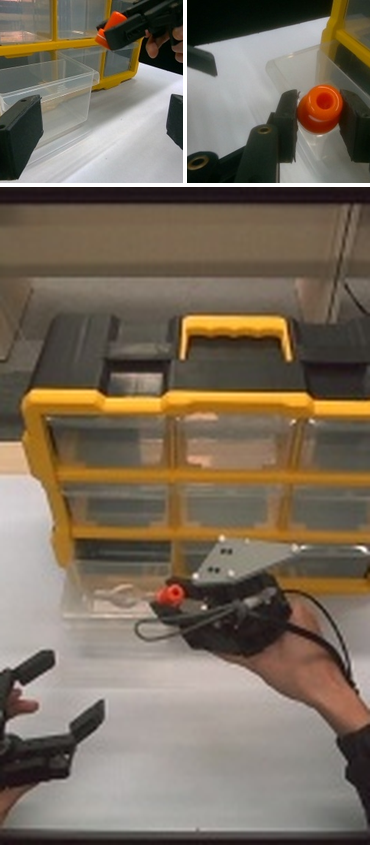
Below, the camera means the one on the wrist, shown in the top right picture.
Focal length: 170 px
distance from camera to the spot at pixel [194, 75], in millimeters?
Maybe 357 millimeters.
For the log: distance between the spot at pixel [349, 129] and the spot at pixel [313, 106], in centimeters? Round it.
The distance is about 2 centimeters.
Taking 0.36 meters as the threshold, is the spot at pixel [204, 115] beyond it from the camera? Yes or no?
no
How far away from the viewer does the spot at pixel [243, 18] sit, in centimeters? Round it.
Approximately 44 centimeters.
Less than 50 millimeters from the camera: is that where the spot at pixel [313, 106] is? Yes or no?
no
